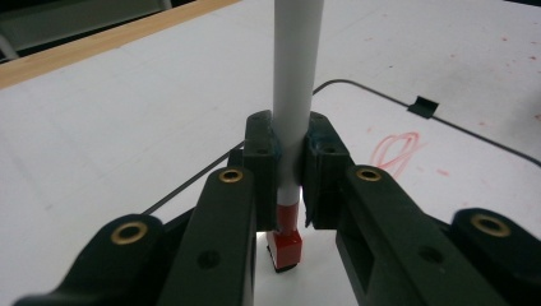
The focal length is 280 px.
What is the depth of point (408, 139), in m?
0.183
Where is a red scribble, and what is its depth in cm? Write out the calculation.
Location: (398, 145)
Opposite edges: (383, 139), (408, 159)
Size in the image = sqrt((408 - 383)^2 + (159 - 139)^2) = 32 px
Actual size: about 2.0 cm
Depth = focal length * actual size / size in the image = 280 * 2.0 / 32 = 17.5 cm
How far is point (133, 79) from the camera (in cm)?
24.1
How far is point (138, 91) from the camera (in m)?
0.229
